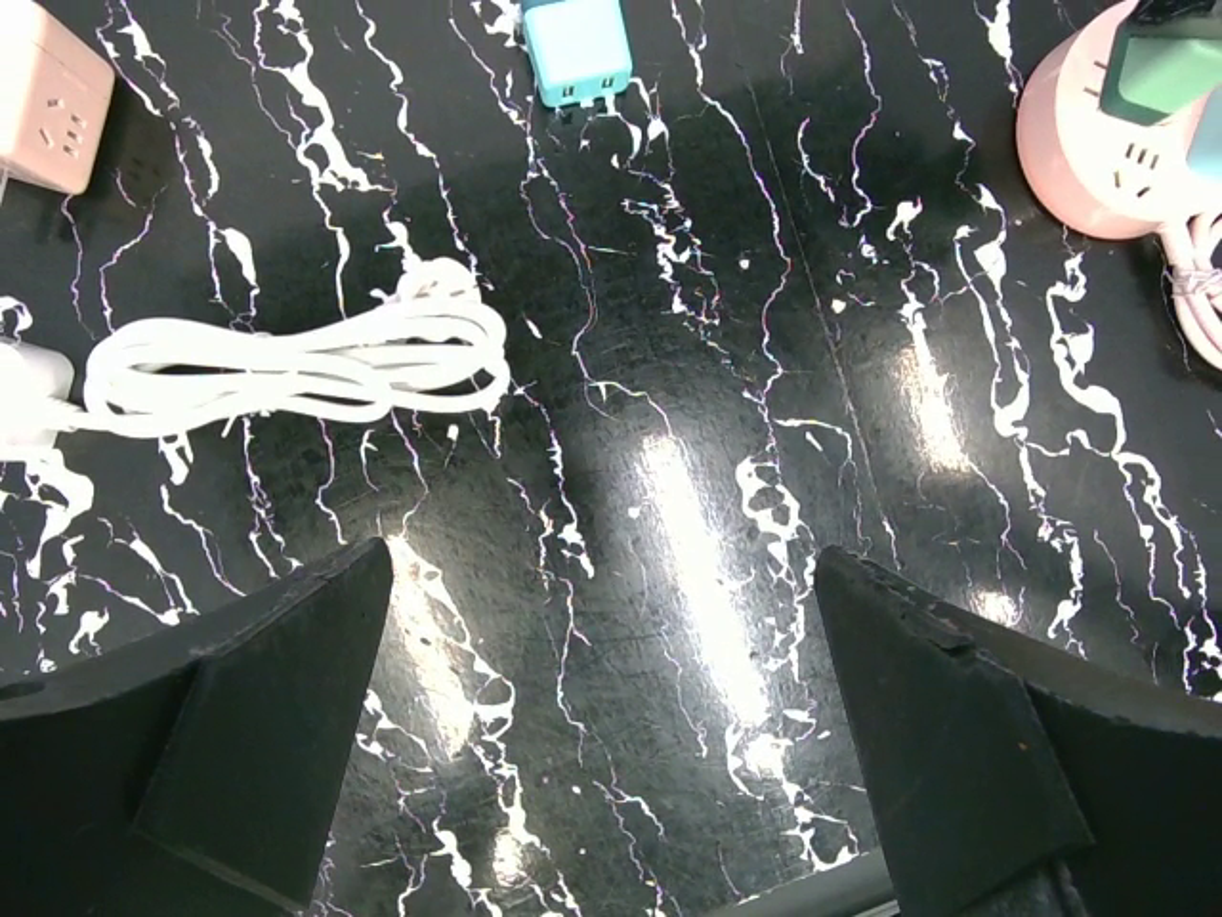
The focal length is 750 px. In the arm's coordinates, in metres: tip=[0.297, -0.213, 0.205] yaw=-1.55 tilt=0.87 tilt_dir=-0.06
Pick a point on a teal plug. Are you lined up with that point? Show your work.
Teal plug: pixel (579, 52)
Going straight down, the gripper lands at: (568, 505)
Gap right in the image ≈ 0.002 m
Gap up in the image ≈ 0.193 m
Image right, in the arm's axes = (cos(yaw), sin(yaw)) = (cos(-1.55), sin(-1.55)) = (0.021, -1.000)
Image up, in the arm's axes = (-sin(yaw), cos(yaw)) = (1.000, 0.021)
Move = gap right * image right + gap up * image up = 0.002 * (0.021, -1.000) + 0.193 * (1.000, 0.021) = (0.193, 0.002) m
New position = tip + move = (0.297, -0.213) + (0.193, 0.002) = (0.490, -0.211) m
Distance to move = sqrt(0.193^2 + 0.002^2) = 0.193 m
Lined up (within 0.02 m)? 0.193 >= 0.02, so no
